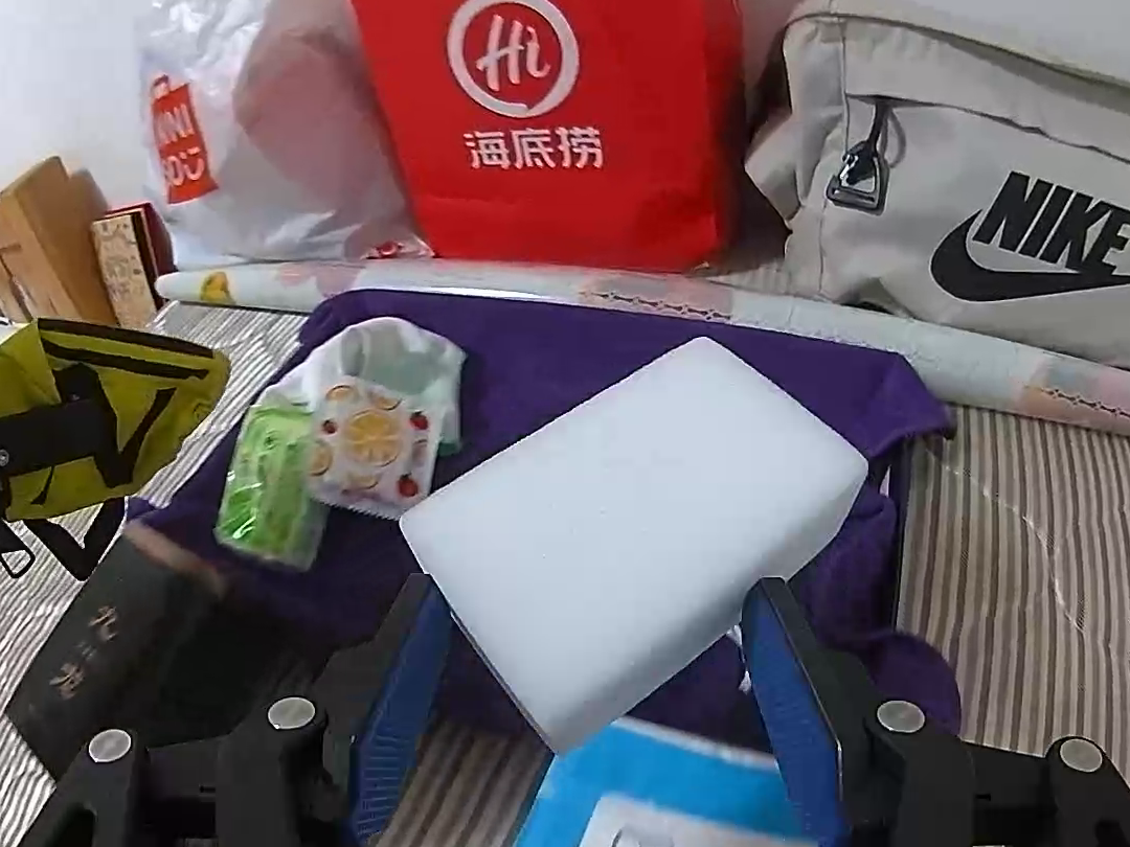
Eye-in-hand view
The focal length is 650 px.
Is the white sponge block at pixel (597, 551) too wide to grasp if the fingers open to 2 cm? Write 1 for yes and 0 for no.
1
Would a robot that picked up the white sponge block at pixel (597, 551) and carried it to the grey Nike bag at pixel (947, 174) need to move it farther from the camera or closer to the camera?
farther
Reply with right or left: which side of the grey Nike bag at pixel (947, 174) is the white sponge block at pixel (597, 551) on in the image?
left
